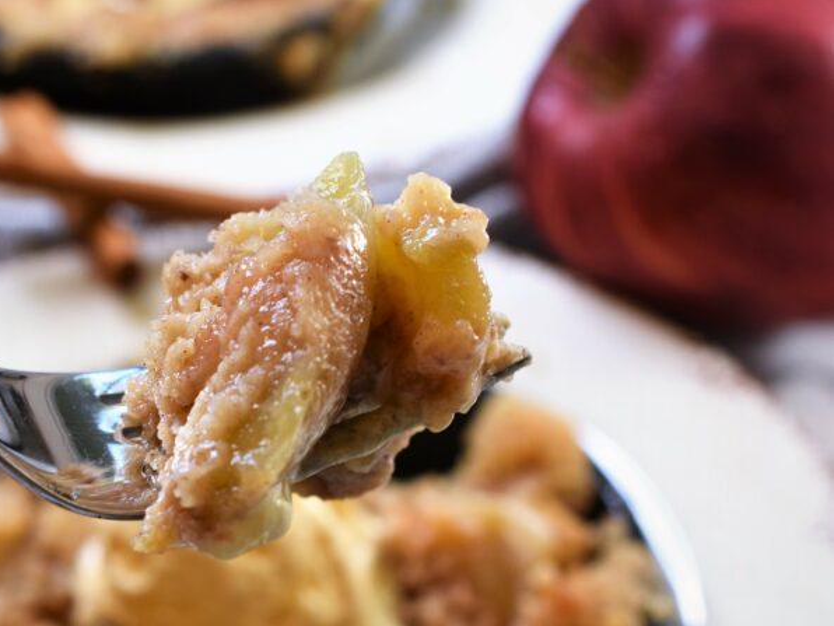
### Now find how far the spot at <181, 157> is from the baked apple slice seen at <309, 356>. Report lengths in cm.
21.3

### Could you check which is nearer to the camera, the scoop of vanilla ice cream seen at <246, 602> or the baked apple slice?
baked apple slice

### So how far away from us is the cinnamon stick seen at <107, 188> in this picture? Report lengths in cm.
45.7

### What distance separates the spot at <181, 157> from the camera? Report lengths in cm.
48.6

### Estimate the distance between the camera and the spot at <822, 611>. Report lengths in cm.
38.5

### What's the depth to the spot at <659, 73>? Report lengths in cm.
45.5

